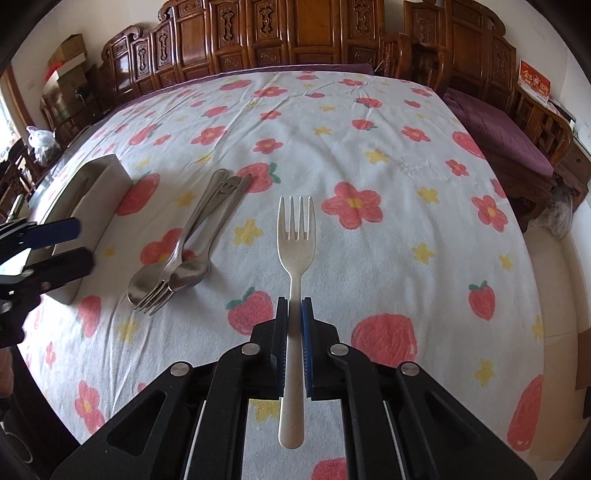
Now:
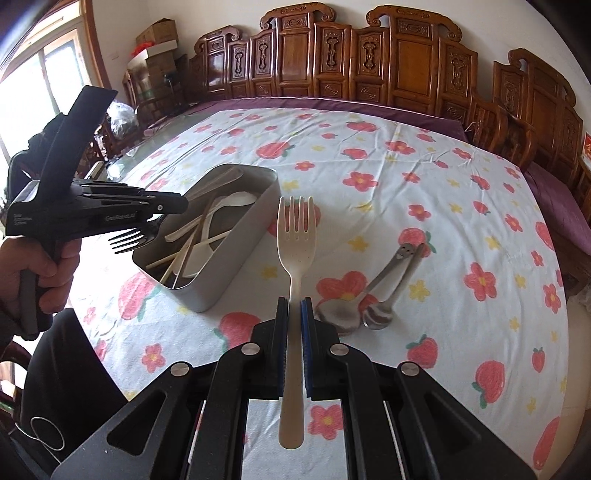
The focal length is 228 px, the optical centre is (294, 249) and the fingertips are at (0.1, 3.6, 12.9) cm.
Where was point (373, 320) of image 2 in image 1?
[165, 282]
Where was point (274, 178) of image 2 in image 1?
[115, 161]
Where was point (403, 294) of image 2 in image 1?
[224, 240]
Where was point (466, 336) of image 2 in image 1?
[325, 281]
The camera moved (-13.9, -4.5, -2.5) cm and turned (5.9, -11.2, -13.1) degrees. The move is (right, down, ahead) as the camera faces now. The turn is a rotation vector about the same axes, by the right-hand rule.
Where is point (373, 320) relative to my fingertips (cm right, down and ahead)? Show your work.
Match in image 1: (165, 282)
Lens distortion: too large to triangulate
Estimated depth ≈ 19.8 cm
Right of the camera ≈ 7.4 cm
Down from the camera ≈ 6.7 cm
From the fingertips = (right, down, depth) - fingertips = (7.4, 6.7, 19.8) - (0.1, 3.6, 12.9) = (7.3, 3.1, 6.9) cm
Between the fingers? no
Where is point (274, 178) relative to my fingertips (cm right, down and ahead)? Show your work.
Match in image 1: (115, 161)
Lens distortion: too large to triangulate
Estimated depth ≈ 30.3 cm
Right of the camera ≈ -2.7 cm
Down from the camera ≈ -9.8 cm
From the fingertips = (right, down, depth) - fingertips = (-2.7, -9.8, 30.3) - (0.1, 3.6, 12.9) = (-2.8, -13.4, 17.4) cm
Between the fingers? no
